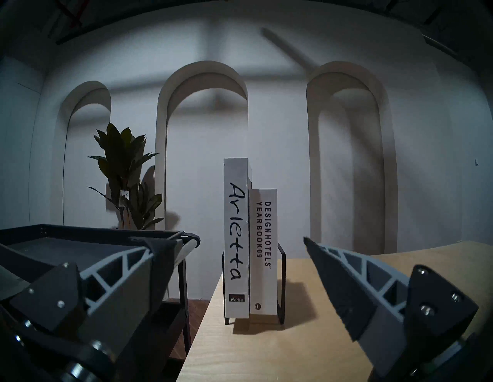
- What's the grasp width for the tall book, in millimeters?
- 40 mm.
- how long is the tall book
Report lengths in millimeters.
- 268 mm.
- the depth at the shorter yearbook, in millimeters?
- 310 mm.
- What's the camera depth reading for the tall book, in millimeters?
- 302 mm.
